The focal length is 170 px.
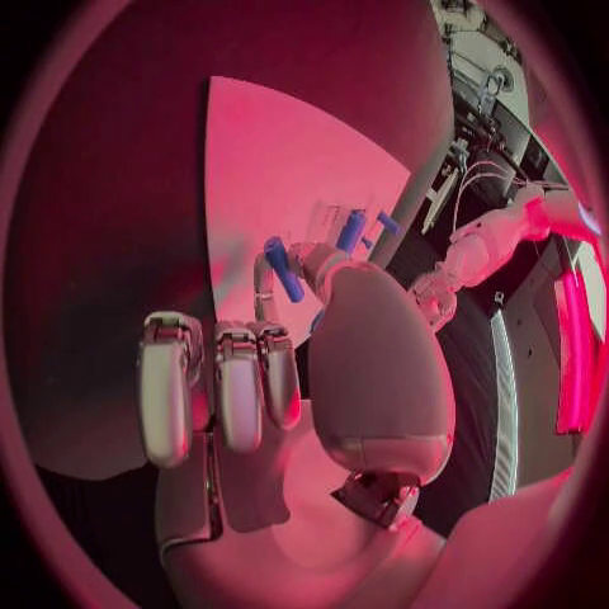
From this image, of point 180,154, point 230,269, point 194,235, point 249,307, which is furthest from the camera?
point 249,307

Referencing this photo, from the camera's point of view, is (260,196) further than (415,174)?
No

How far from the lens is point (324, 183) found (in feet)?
0.51

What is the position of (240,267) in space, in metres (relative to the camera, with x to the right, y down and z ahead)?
(-0.055, -0.026, 0.147)

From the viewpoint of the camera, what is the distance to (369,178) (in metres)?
0.20

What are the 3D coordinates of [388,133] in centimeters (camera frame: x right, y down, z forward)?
(11.7, -18.2, 16.8)

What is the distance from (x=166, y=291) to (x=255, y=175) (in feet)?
0.31

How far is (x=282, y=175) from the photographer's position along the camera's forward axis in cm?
11.9

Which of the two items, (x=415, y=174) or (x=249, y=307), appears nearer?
(x=249, y=307)

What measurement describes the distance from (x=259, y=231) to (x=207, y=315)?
82 millimetres

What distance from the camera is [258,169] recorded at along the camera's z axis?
10.3 cm

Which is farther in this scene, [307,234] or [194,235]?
[307,234]

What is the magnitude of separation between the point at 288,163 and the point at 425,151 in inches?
16.09

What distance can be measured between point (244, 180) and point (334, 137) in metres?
0.09

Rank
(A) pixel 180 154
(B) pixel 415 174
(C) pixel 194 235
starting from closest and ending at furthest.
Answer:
1. (A) pixel 180 154
2. (C) pixel 194 235
3. (B) pixel 415 174

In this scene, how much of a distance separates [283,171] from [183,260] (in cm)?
9.2

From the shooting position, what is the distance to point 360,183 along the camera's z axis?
0.20 meters

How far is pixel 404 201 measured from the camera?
372 mm

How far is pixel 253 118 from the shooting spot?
0.08 m

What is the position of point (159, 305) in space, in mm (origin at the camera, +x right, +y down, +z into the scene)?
(-109, 1, 105)

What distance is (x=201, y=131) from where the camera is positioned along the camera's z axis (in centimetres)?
6.4

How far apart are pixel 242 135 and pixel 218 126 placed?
1.6cm

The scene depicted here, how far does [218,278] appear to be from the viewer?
5.34 inches
